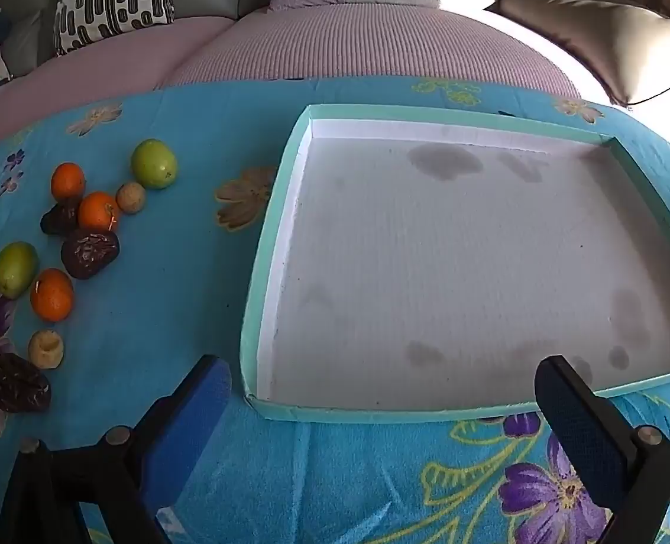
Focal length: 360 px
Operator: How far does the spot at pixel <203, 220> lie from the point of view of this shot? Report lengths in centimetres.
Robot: I'd estimate 24.6 centimetres.
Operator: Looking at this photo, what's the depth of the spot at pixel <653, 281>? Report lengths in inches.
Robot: 7.4 inches or so.
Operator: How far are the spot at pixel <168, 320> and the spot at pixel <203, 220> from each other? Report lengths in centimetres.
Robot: I get 8.3 centimetres.
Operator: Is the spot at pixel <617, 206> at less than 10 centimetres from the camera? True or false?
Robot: False
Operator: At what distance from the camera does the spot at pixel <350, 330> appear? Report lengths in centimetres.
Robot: About 18.7 centimetres.
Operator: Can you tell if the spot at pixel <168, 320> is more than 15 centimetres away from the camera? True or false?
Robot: True
